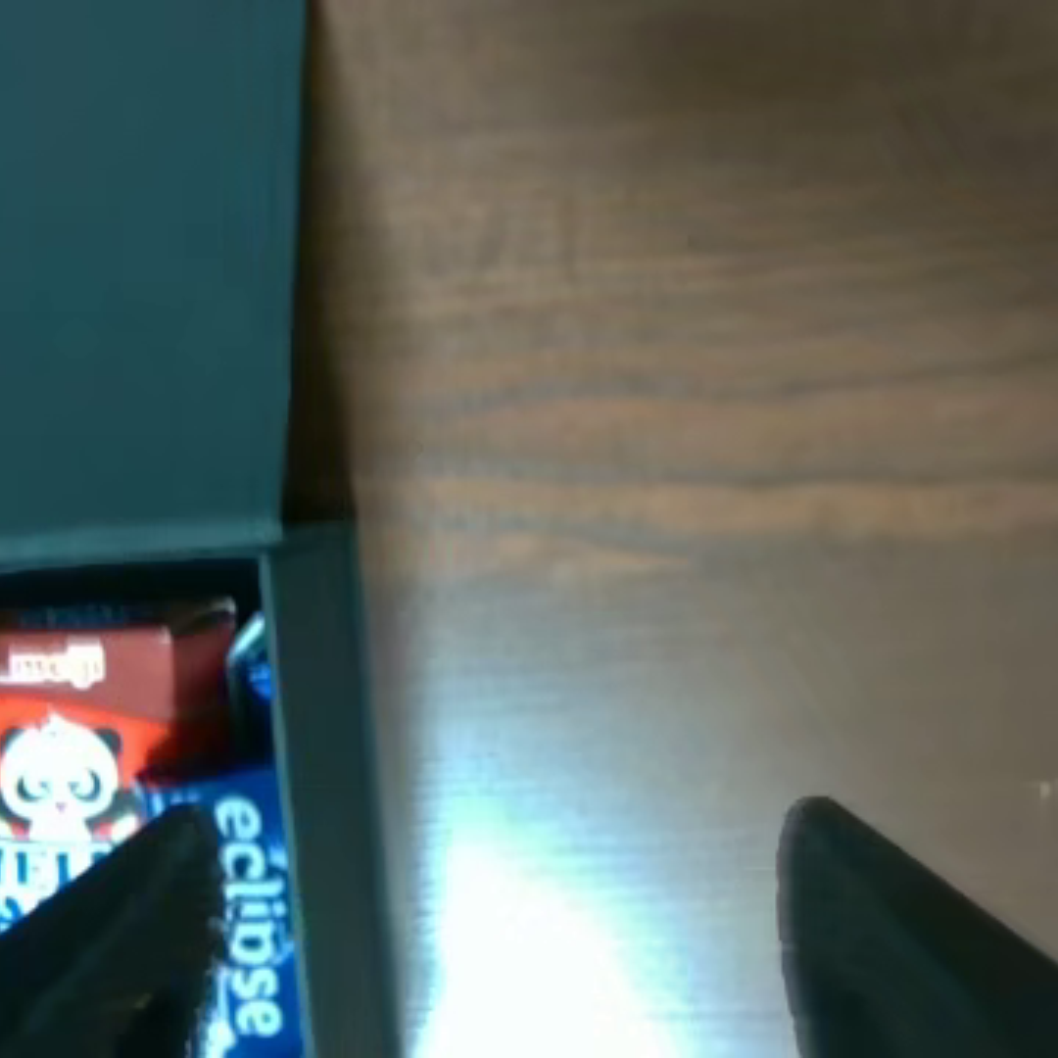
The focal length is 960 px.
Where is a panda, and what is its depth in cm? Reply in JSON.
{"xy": [60, 794], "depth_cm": 24.2}
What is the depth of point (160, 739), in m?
0.242
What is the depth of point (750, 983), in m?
0.286
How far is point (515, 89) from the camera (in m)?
0.272
